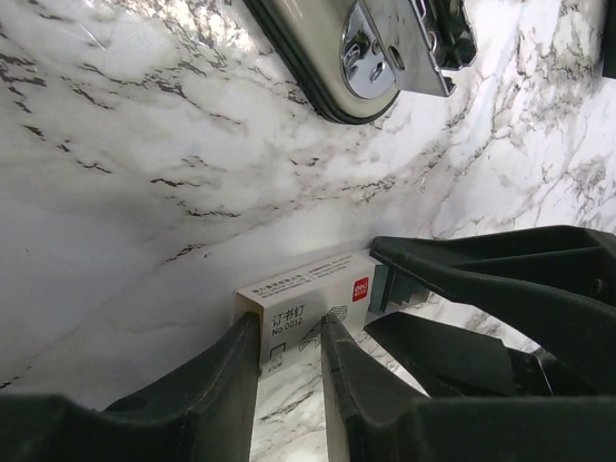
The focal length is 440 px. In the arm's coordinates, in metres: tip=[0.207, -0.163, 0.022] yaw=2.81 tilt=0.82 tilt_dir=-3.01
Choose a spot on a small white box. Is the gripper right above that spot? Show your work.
Small white box: at (291, 301)
Where the gripper would land: (290, 323)
Gap right in the image ≈ -0.002 m
Gap up in the image ≈ 0.012 m
Image right, in the arm's axes = (cos(yaw), sin(yaw)) = (cos(2.81), sin(2.81)) = (-0.946, 0.326)
Image up, in the arm's axes = (-sin(yaw), cos(yaw)) = (-0.326, -0.946)
Move = gap right × image right + gap up × image up = -0.002 × (-0.946, 0.326) + 0.012 × (-0.326, -0.946) = (-0.002, -0.012) m
Target = tip + move = (0.207, -0.163) + (-0.002, -0.012) = (0.205, -0.175) m
Length of the move = √((-0.002)² + (-0.012)²) = 0.012 m
Lined up (within 0.02 m)? 0.012 < 0.02, so yes
